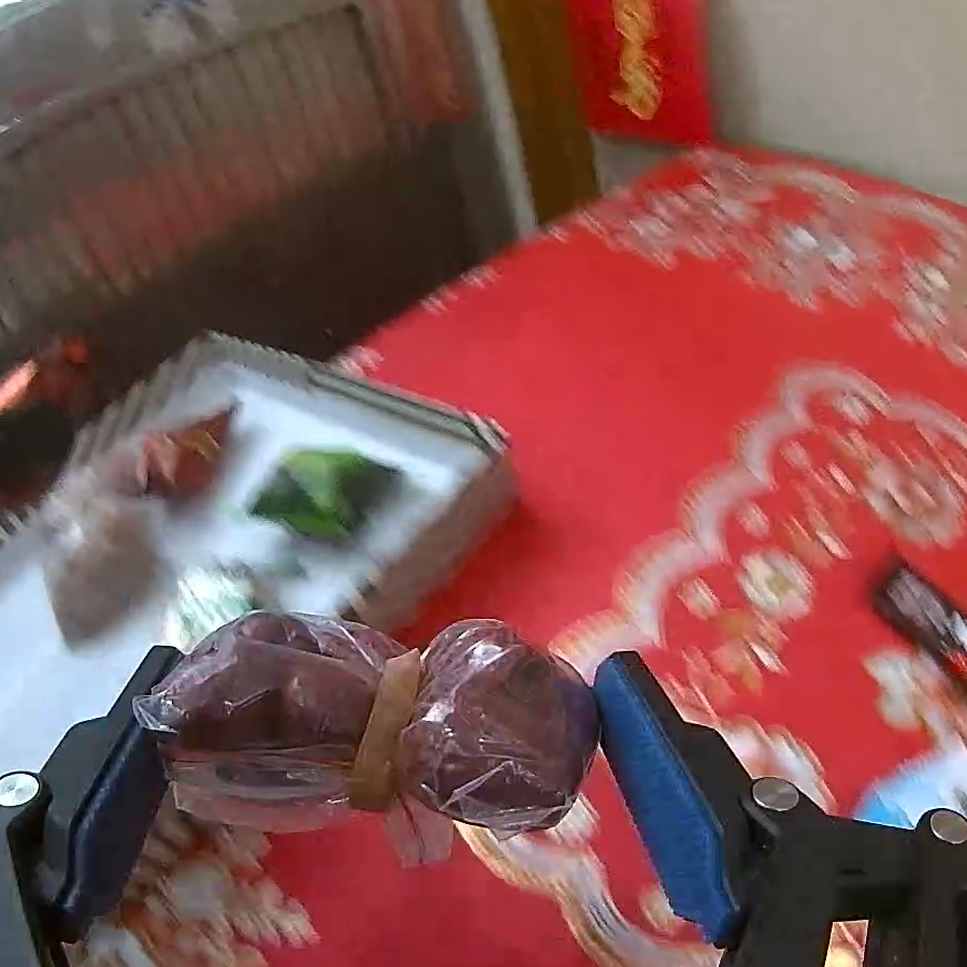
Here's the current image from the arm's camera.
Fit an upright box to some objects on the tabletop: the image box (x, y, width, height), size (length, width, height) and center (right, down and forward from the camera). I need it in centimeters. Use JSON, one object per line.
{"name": "green snack packet", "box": [250, 449, 151, 93], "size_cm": [4.4, 4.4, 3.3], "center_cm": [-6.5, 0.8, 27.5]}

